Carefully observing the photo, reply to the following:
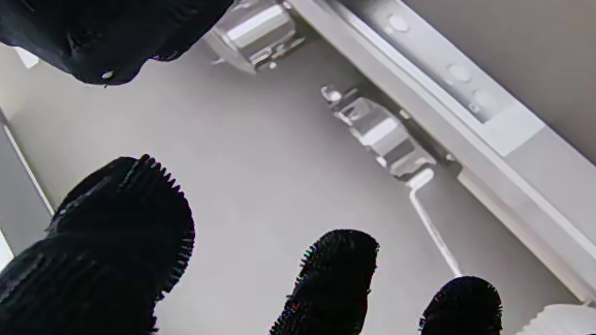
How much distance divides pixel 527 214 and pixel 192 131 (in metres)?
0.36

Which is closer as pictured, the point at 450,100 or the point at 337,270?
the point at 337,270

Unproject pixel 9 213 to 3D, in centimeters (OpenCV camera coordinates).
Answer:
(-29.4, 4.7, 62.9)

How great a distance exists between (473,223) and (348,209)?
4.72 inches

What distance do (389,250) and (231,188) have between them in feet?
0.58

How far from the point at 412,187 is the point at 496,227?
0.289 feet

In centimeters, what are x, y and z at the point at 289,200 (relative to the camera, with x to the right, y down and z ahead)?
(-0.6, 3.2, 56.8)

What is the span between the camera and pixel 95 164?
0.64 m

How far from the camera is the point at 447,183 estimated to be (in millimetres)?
534

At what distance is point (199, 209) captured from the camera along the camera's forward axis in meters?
0.59

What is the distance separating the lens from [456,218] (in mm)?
517

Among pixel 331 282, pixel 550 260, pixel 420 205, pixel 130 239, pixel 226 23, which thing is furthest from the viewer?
pixel 226 23

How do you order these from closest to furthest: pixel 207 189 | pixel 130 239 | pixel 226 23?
pixel 130 239
pixel 207 189
pixel 226 23

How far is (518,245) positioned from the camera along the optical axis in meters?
0.49

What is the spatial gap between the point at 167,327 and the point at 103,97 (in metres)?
0.29

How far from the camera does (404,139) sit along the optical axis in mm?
568

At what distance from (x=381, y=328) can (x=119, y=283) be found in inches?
17.55

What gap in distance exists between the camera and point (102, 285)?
0.07 m

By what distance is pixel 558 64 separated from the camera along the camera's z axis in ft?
1.38

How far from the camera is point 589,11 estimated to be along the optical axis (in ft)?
1.09

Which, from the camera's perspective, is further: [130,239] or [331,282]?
[331,282]

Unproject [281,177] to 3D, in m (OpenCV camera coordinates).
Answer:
(-0.015, 0.010, 0.583)

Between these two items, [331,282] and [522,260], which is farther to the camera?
[522,260]
